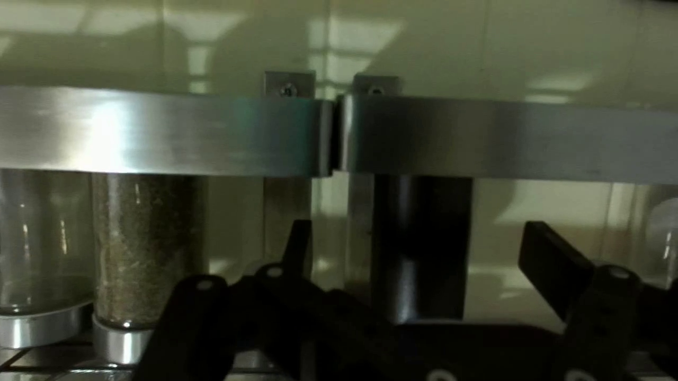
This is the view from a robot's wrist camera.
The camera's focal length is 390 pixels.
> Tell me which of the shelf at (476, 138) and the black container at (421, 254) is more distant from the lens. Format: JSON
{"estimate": "black container"}
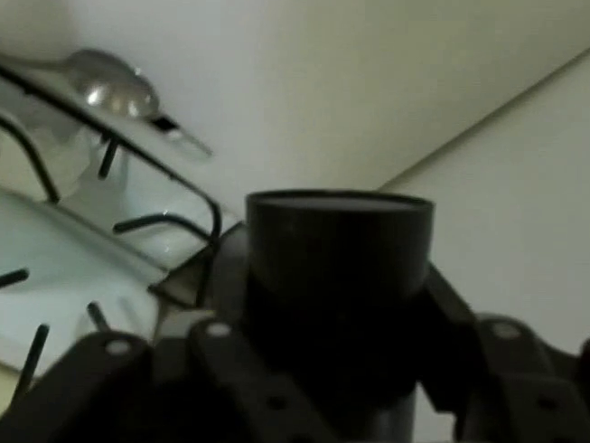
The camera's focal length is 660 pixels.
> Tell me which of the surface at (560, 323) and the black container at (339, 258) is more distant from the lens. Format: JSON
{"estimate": "surface at (560, 323)"}
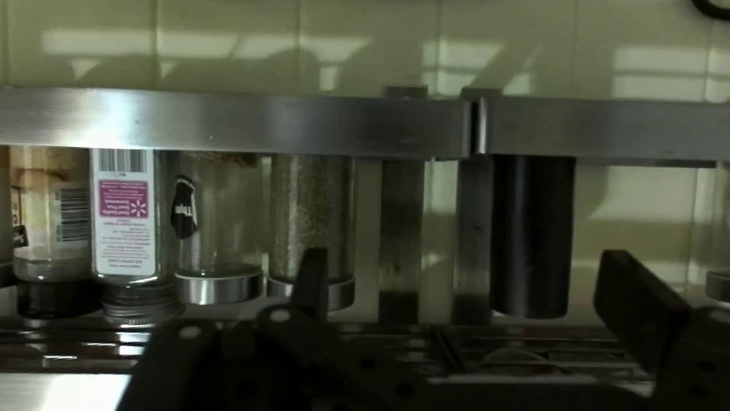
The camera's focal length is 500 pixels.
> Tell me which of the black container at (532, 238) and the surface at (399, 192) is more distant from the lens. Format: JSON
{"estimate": "surface at (399, 192)"}
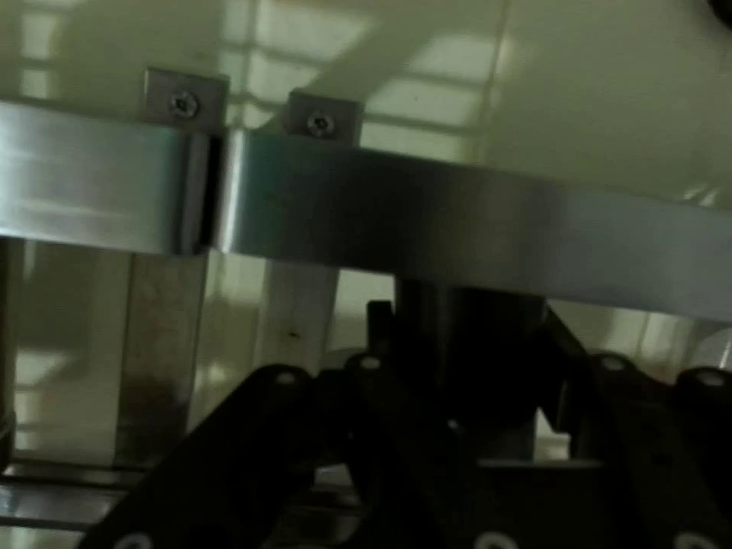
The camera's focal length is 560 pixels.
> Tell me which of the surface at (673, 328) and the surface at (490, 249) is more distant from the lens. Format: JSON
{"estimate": "surface at (673, 328)"}
